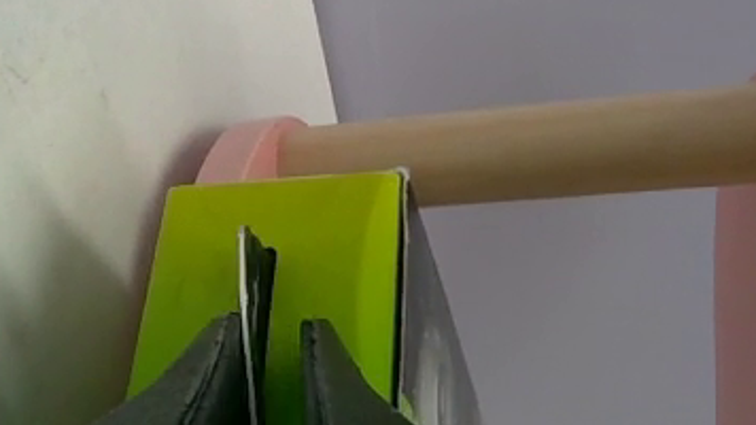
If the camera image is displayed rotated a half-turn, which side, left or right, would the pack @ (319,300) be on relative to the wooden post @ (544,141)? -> right
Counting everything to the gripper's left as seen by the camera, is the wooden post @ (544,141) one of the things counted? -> no
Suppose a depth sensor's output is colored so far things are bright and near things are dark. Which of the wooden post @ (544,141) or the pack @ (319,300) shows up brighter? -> the wooden post
